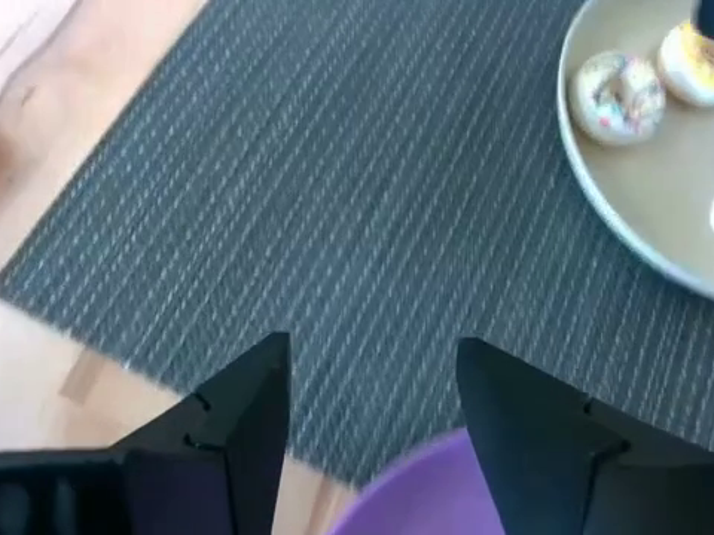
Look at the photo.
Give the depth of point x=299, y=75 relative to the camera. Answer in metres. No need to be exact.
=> roughly 0.26 m
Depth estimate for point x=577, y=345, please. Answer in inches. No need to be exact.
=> roughly 9 in
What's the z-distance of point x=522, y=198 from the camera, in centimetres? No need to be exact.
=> roughly 26 cm
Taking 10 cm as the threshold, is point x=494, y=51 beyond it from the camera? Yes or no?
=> yes
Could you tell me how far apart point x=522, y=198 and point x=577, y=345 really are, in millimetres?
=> roughly 80 mm
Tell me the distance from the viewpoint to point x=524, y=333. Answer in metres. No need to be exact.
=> roughly 0.24 m
